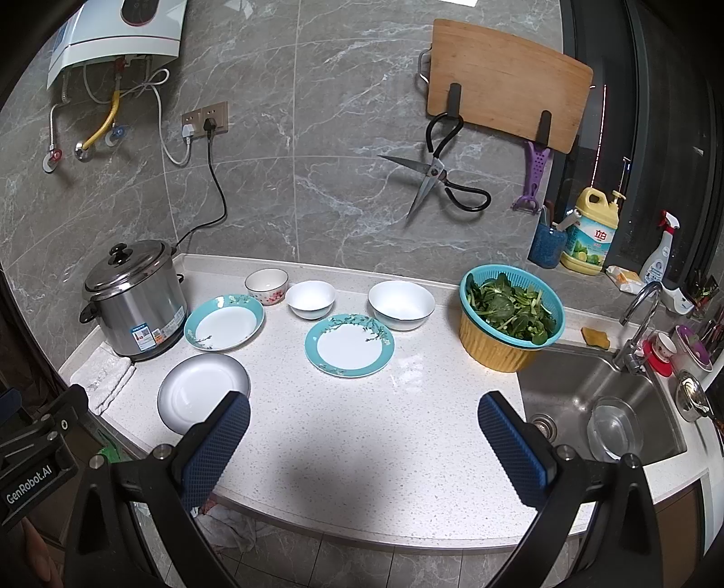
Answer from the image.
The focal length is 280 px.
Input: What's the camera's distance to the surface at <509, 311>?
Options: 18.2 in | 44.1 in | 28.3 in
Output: 18.2 in
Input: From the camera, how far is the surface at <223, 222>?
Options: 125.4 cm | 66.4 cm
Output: 66.4 cm
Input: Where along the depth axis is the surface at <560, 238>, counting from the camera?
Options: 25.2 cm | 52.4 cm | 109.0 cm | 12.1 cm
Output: 52.4 cm
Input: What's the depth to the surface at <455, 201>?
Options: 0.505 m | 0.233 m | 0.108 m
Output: 0.505 m
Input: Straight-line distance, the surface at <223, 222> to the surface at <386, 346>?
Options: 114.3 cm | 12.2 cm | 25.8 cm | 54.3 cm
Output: 54.3 cm
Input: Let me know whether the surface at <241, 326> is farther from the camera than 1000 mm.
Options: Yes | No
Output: No
